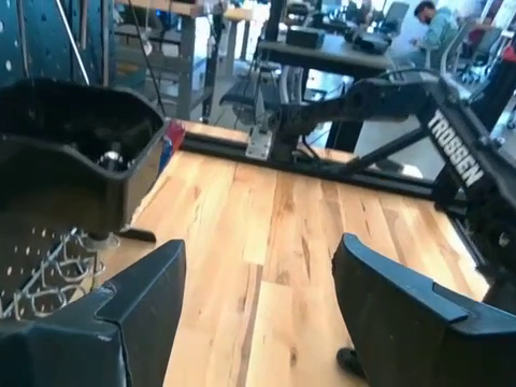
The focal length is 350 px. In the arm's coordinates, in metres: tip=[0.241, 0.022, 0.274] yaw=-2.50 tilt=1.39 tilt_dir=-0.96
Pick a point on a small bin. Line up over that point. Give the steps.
Small bin: pixel (43, 145)
Where the gripper would land: below the image
Gap right in the image ~ -0.105 m
Gap up in the image ~ 0.082 m
Image right, in the arm's axes = (cos(yaw), sin(yaw)) = (cos(-2.50), sin(-2.50)) = (-0.801, -0.598)
Image up, in the arm's axes = (-sin(yaw), cos(yaw)) = (0.598, -0.801)
Move = gap right * image right + gap up * image up = -0.105 * (-0.801, -0.598) + 0.082 * (0.598, -0.801) = (0.133, -0.003) m
Goal = tip + move = (0.241, 0.022) + (0.133, -0.003) = (0.374, 0.019) m
Distance to move = sqrt(0.133**2 + (-0.003)**2) = 0.133 m
Lined up already (within 0.02 m)? 0.133 >= 0.02, so no
